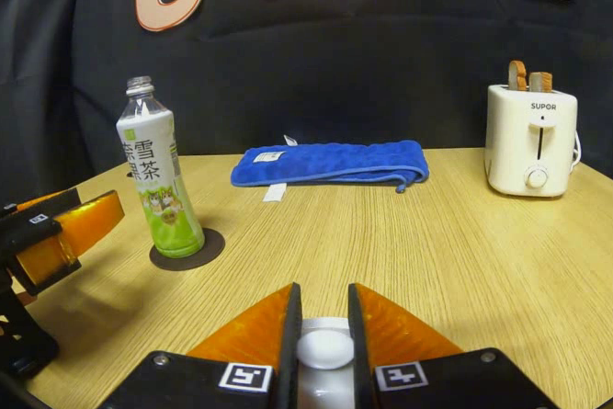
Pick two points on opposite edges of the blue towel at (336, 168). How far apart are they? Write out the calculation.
Real size ~ 37.8 cm
Edges: (231, 173), (427, 164)
Size in pixels = sqrt((427 - 231)**2 + (173 - 164)**2) = 196 px
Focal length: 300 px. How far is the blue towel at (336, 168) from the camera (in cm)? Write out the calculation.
Depth = focal length * real size / size in pixels = 300 * 37.8 / 196 = 57.9 cm
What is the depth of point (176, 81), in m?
0.70
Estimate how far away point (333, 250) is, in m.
0.32
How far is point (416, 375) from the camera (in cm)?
6.0
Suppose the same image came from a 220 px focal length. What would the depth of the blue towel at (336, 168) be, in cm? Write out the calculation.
Depth = focal length * real size / size in pixels = 220 * 37.8 / 196 = 42.4 cm
